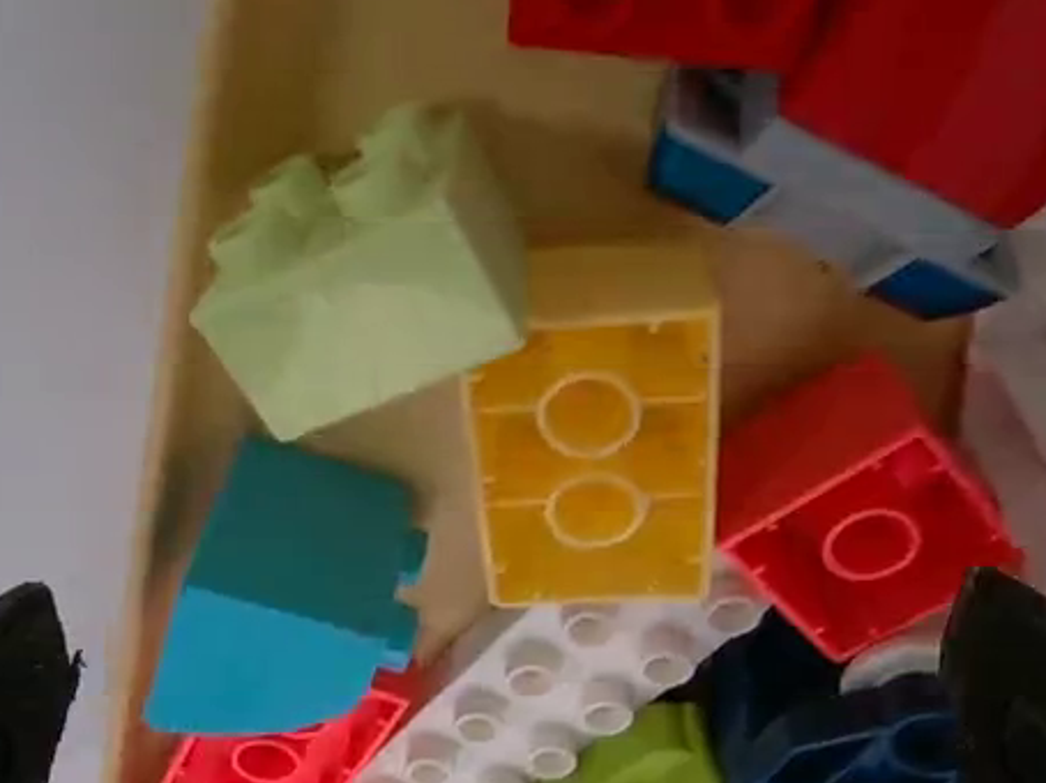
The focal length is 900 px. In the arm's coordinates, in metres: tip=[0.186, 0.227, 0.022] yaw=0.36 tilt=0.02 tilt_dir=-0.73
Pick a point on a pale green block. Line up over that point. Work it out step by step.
Pale green block: pixel (372, 279)
Going straight down, the gripper lands at: (502, 464)
Error right in the image: about -0.014 m
Error up in the image: about 0.031 m
Image right, in the arm's axes = (cos(yaw), sin(yaw)) = (cos(0.36), sin(0.36)) = (0.936, 0.352)
Image up, in the arm's axes = (-sin(yaw), cos(yaw)) = (-0.352, 0.936)
Move = error right * image right + error up * image up = -0.014 * (0.936, 0.352) + 0.031 * (-0.352, 0.936) = (-0.024, 0.024) m
Target = tip + move = (0.186, 0.227) + (-0.024, 0.024) = (0.162, 0.251) m
Length of the move = sqrt((-0.024)^2 + 0.024^2) = 0.034 m
Lined up before moving (within 0.02 m)? 0.034 >= 0.02, so no
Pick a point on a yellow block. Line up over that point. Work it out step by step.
Yellow block: pixel (593, 489)
Going straight down, the gripper lands at: (502, 464)
Error right in the image: about 0.013 m
Error up in the image: about -0.006 m
Image right, in the arm's axes = (cos(yaw), sin(yaw)) = (cos(0.36), sin(0.36)) = (0.936, 0.352)
Image up, in the arm's axes = (-sin(yaw), cos(yaw)) = (-0.352, 0.936)
Move = error right * image right + error up * image up = 0.013 * (0.936, 0.352) + (-0.006) * (-0.352, 0.936) = (0.014, -0.001) m
Target = tip + move = (0.186, 0.227) + (0.014, -0.001) = (0.200, 0.226) m
Length of the move = sqrt(0.014^2 + (-0.001)^2) = 0.014 m
Lined up before moving (within 0.02 m)? 0.014 < 0.02, so yes
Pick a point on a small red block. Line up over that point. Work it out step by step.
Small red block: pixel (869, 498)
Going straight down, the gripper lands at: (502, 464)
Error right in the image: about 0.049 m
Error up in the image: about -0.006 m
Image right, in the arm's axes = (cos(yaw), sin(yaw)) = (cos(0.36), sin(0.36)) = (0.936, 0.352)
Image up, in the arm's axes = (-sin(yaw), cos(yaw)) = (-0.352, 0.936)
Move = error right * image right + error up * image up = 0.049 * (0.936, 0.352) + (-0.006) * (-0.352, 0.936) = (0.048, 0.012) m
Target = tip + move = (0.186, 0.227) + (0.048, 0.012) = (0.234, 0.239) m
Length of the move = sqrt(0.048^2 + 0.012^2) = 0.049 m
Lined up before moving (within 0.02 m)? 0.049 >= 0.02, so no
